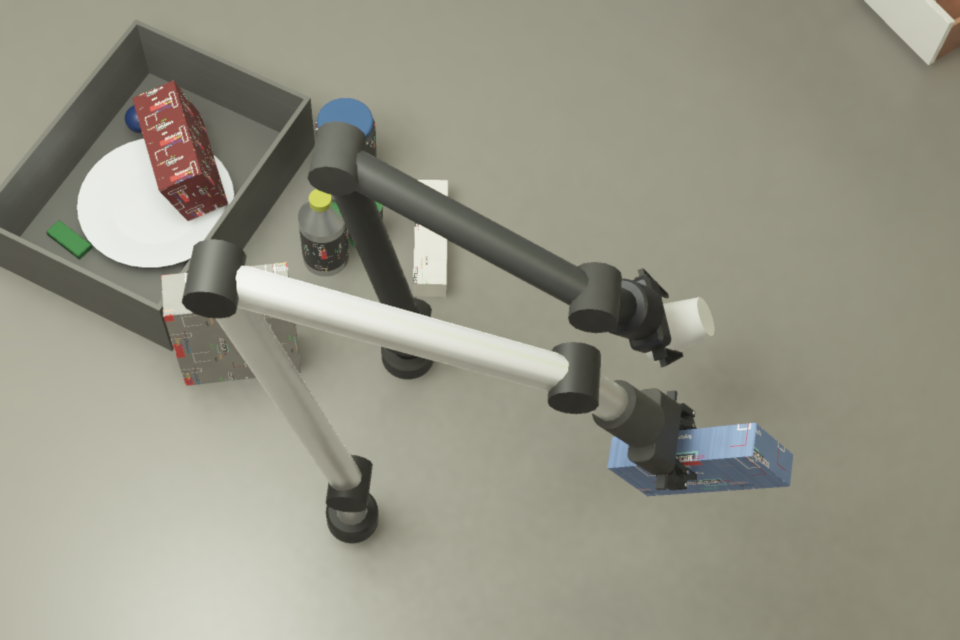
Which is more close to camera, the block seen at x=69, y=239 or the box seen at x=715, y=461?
the box
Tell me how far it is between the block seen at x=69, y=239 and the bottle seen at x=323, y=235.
approximately 0.39 m
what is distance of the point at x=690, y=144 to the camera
approximately 2.23 m
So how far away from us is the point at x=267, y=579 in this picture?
approximately 1.87 m
